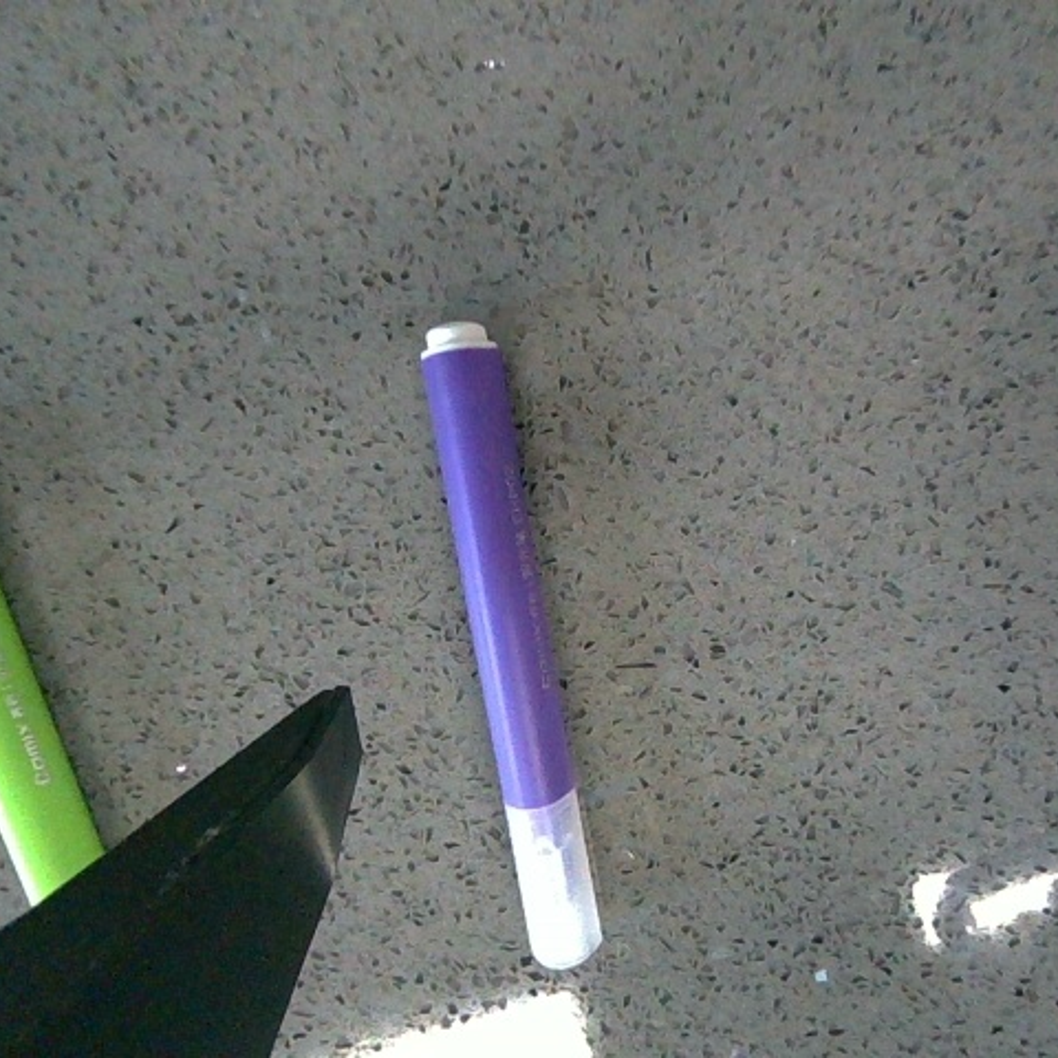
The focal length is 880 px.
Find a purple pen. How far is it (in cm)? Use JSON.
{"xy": [501, 616], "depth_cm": 17.1}
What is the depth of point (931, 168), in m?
0.174
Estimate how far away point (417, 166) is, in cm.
17.5
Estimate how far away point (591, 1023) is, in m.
0.190
